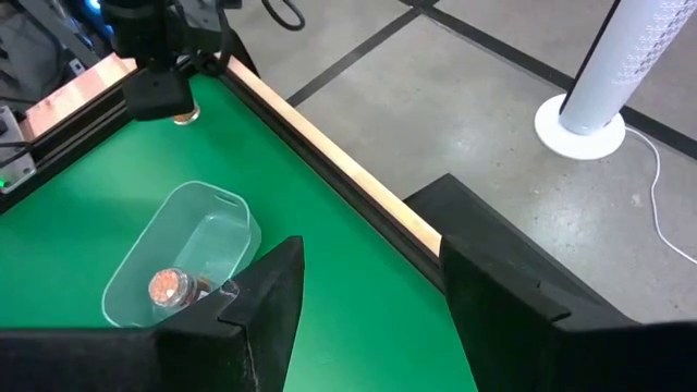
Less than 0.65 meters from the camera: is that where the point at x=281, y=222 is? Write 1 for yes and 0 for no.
1
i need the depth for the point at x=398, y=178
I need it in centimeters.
137.5 centimeters.
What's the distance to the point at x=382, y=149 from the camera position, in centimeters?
144.7 centimeters.
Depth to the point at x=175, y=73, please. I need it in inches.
14.8 inches.
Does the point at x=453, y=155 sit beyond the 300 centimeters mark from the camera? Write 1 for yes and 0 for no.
0
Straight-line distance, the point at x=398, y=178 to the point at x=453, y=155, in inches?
9.2 inches.
